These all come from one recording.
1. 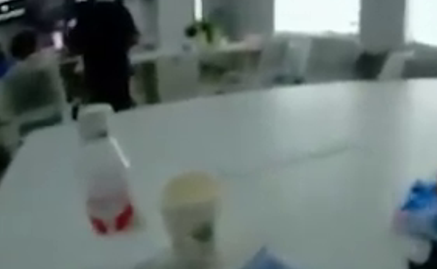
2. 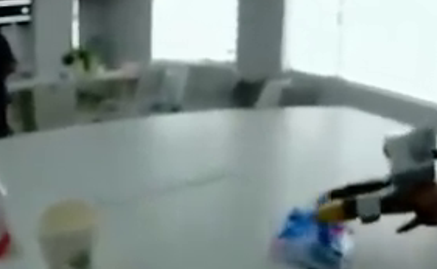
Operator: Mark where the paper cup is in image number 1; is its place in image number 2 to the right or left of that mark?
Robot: left
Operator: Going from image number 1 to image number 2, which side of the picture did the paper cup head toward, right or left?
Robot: left
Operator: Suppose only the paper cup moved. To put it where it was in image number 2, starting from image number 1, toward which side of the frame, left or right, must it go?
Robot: left
